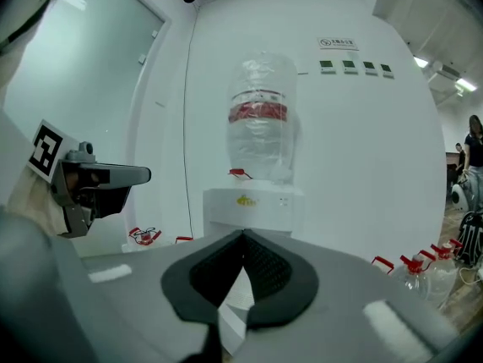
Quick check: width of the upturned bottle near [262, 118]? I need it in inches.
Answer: 9.2 in.
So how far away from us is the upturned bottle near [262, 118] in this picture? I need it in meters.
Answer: 0.385 m.
